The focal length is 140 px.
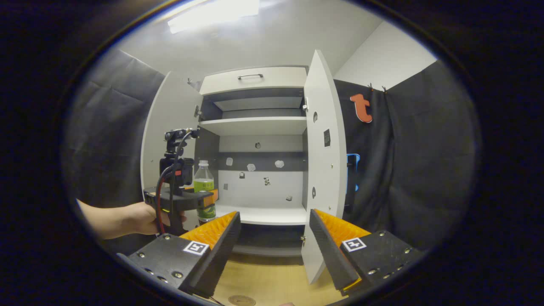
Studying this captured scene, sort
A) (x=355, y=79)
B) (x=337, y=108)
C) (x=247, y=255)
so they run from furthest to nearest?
(x=355, y=79) → (x=247, y=255) → (x=337, y=108)

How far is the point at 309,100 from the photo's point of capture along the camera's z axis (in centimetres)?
45.0

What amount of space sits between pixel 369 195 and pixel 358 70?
65.31 inches

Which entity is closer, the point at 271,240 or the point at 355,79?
the point at 271,240

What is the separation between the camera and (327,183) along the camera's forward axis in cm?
28.7

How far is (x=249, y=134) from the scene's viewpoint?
78.6cm

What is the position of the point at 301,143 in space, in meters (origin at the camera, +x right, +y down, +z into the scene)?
(0.171, -0.085, 0.796)

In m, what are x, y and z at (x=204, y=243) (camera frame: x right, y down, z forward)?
(-0.051, 0.074, 0.073)

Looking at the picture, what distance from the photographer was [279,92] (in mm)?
578

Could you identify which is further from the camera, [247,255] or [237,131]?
[237,131]

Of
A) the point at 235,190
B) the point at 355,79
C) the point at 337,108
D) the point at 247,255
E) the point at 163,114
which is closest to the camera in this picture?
the point at 337,108

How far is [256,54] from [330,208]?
2046 millimetres

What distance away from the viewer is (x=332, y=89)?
242 millimetres

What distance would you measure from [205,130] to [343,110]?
0.94 m

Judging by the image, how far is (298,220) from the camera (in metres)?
0.53

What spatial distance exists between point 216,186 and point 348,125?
1.03m

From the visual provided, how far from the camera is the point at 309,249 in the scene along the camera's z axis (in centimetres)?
38.4

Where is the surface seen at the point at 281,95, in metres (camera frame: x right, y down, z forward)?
(0.046, -0.344, 0.619)

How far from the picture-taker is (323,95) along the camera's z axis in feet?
0.96

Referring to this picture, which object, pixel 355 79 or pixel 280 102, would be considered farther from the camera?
pixel 355 79

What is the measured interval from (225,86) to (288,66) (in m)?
0.33

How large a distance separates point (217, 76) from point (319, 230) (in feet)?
2.50

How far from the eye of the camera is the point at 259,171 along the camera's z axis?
0.81m
